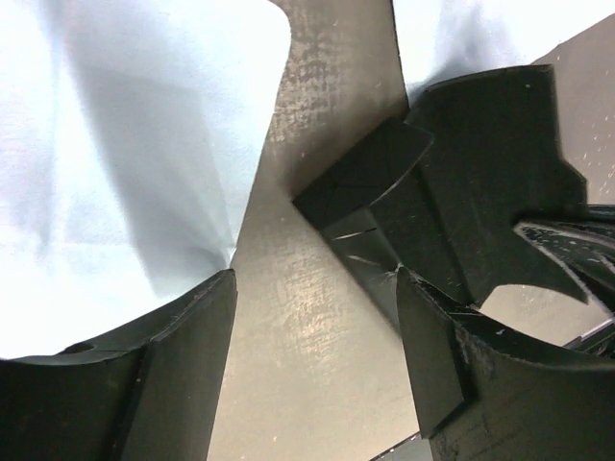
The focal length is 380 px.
(1) At what distance from the camera does point (148, 72) appear (inches)?
Solution: 4.2 inches
(2) What's nearer the camera in this picture, point (557, 268) or point (42, 338)?
Solution: point (42, 338)
(3) i need the depth for point (117, 298)
(Unit: inches)
Solution: 5.4 inches
(4) Which has the larger distance to the camera, point (343, 424) or point (572, 252)?
Solution: point (343, 424)
